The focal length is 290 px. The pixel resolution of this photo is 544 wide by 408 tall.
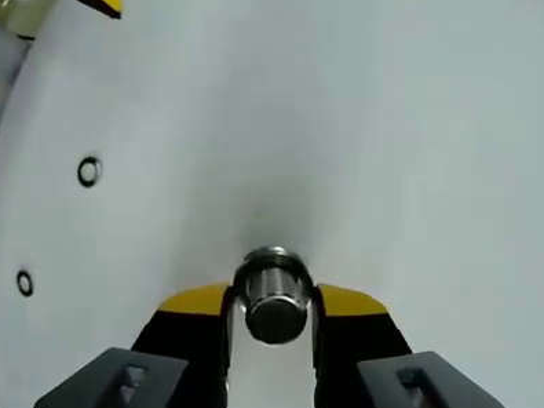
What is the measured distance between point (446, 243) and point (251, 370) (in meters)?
0.13

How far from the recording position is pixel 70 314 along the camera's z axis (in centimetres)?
14.3

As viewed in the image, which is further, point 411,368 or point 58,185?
point 58,185

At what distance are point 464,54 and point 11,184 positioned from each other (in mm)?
342

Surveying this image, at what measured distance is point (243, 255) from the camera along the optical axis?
14.8 centimetres

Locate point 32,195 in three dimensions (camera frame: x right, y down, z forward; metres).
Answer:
(-0.159, 0.001, 0.147)

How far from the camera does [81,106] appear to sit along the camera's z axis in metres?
0.15

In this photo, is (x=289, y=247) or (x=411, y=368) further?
(x=289, y=247)

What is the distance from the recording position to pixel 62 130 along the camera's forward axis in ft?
0.49

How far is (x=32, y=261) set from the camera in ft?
0.47

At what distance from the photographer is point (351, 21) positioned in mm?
157

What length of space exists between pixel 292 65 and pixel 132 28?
11.4 cm

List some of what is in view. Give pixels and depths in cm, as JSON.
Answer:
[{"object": "large washer", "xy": [90, 172], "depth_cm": 14.9}]

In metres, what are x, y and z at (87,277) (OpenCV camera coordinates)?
(-0.108, 0.048, 0.145)

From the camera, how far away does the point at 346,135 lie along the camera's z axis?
0.15 meters

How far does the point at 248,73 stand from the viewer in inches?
6.04

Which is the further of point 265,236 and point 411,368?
point 265,236

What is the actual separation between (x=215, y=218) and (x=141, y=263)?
0.05 metres
